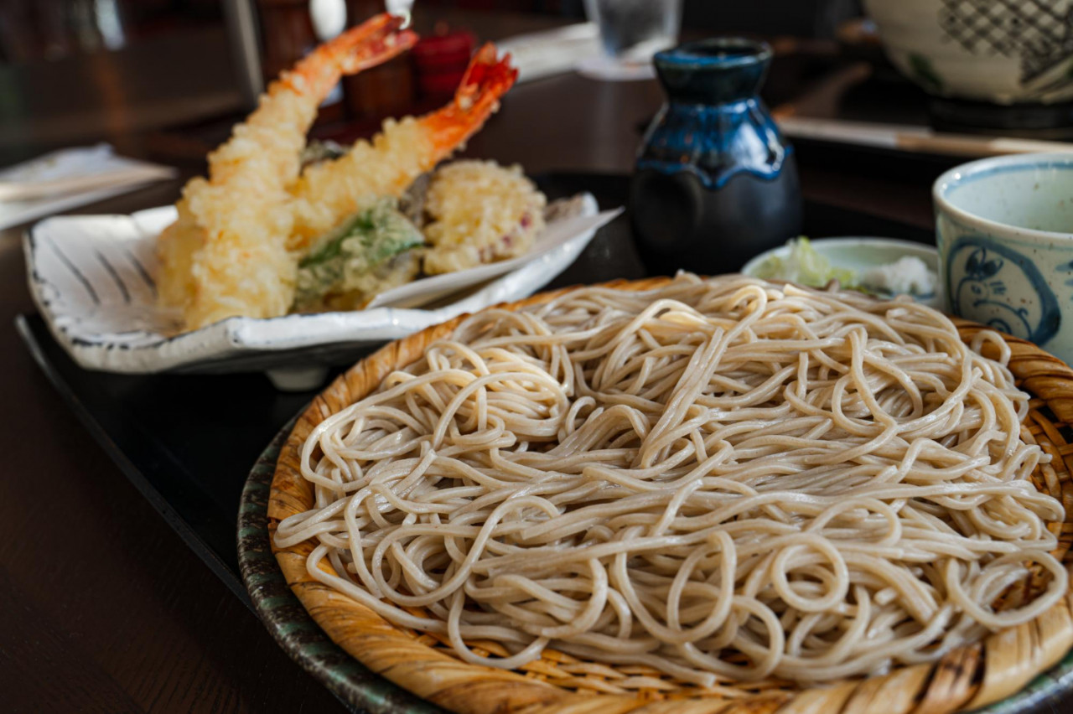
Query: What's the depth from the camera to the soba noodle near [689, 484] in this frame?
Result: It's roughly 33.1 centimetres from the lens.
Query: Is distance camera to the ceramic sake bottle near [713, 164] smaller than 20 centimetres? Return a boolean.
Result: False
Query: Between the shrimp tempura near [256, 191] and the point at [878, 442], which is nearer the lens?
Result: The point at [878, 442] sits closer.
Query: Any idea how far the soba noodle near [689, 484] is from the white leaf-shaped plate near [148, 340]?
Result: My estimate is 20.6 centimetres.
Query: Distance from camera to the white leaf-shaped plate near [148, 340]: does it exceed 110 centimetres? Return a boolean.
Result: False
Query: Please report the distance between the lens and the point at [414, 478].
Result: Estimated at 35.1 centimetres.
